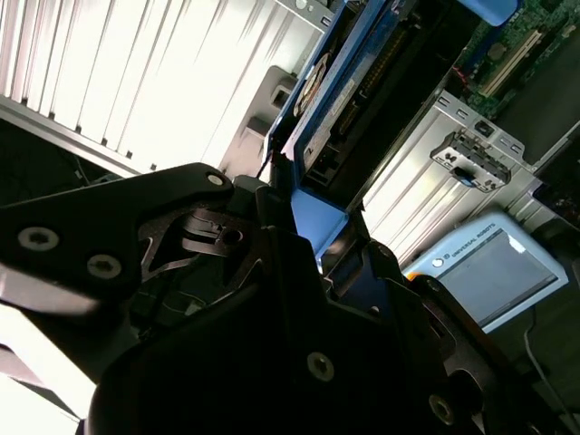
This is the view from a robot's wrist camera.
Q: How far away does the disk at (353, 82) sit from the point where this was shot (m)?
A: 0.128 m.
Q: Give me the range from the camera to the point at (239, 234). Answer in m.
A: 0.111 m.
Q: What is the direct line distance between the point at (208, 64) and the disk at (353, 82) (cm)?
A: 40.3 cm.
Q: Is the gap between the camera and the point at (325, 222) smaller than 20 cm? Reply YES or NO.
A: YES.
